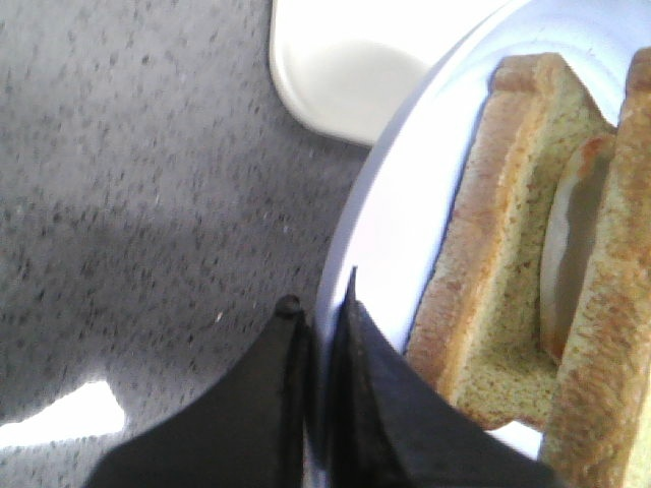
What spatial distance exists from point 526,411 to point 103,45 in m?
0.20

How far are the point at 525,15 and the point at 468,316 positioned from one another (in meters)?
0.09

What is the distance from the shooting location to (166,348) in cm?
20.2

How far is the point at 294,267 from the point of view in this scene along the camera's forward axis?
0.24 metres

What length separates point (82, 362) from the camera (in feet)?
0.60

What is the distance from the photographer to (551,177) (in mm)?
158

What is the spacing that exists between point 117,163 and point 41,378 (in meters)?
0.08

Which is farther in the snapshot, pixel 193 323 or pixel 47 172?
pixel 193 323

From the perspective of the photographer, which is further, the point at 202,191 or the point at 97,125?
the point at 202,191

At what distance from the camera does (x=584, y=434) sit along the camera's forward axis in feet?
0.38

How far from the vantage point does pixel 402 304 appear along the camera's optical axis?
0.15m

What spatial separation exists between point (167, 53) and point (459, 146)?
0.440 feet

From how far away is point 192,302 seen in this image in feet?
0.69

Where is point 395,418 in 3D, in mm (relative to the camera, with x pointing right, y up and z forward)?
(10, -28, 71)

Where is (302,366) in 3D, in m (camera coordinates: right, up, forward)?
(-0.005, -0.030, 0.105)

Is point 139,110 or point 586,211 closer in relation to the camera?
point 586,211

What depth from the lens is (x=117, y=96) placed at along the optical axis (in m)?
0.20

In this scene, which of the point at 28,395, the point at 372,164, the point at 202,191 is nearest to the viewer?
the point at 372,164

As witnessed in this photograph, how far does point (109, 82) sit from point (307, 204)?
0.10 m

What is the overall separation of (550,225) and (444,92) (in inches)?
2.20

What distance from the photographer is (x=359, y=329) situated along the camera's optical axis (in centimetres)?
10.0

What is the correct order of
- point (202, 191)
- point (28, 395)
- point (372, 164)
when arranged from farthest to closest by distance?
point (202, 191), point (28, 395), point (372, 164)

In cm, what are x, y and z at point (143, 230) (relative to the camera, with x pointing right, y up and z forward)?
(-7.3, -0.4, 20.1)
